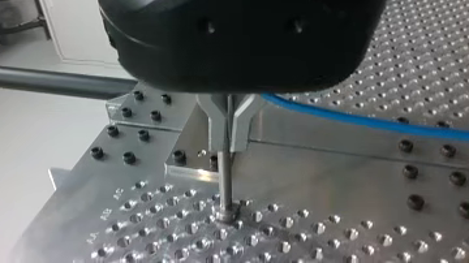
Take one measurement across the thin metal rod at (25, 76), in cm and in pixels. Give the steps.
Actual size: about 2.7 cm
Opposite edges: (24, 89), (27, 69)
Size in pixels = sqrt((27 - 24)^2 + (89 - 69)^2) = 20 px
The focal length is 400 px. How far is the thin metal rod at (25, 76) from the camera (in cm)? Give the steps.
Depth = focal length * actual size / size in pixels = 400 * 2.7 / 20 = 54.0 cm
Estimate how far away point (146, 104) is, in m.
0.390
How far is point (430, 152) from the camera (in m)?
0.306
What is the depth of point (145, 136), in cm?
34.4
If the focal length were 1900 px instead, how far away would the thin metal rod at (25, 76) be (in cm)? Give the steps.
Depth = focal length * actual size / size in pixels = 1900 * 2.7 / 20 = 256.5 cm
